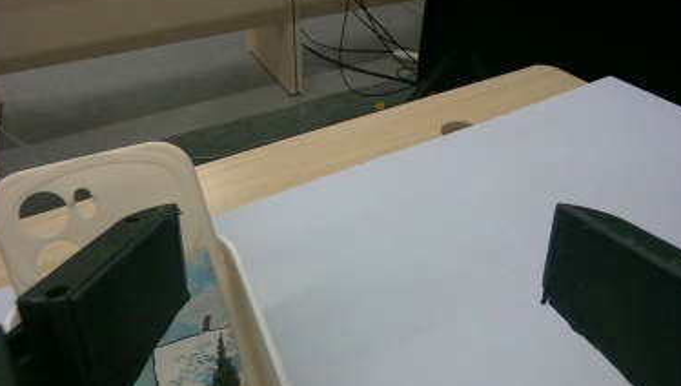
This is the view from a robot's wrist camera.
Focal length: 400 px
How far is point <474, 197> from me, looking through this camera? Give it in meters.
0.363
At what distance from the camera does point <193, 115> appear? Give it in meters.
1.638
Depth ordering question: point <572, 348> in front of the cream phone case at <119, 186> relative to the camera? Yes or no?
No
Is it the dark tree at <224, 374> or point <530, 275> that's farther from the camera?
point <530, 275>
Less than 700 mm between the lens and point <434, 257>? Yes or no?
Yes
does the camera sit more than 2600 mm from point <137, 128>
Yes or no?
No
